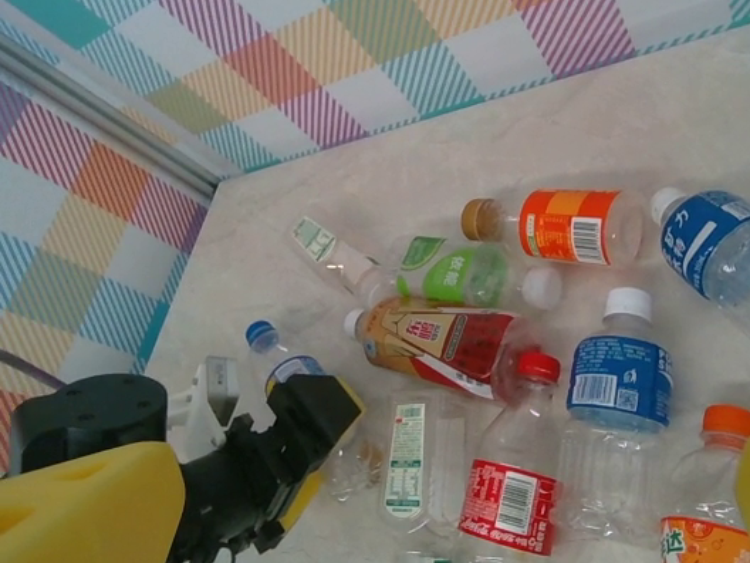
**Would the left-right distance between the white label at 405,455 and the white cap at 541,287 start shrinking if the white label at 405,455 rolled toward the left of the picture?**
no

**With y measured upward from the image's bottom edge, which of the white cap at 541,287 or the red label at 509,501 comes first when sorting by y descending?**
the white cap

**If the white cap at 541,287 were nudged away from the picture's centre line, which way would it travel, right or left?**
right

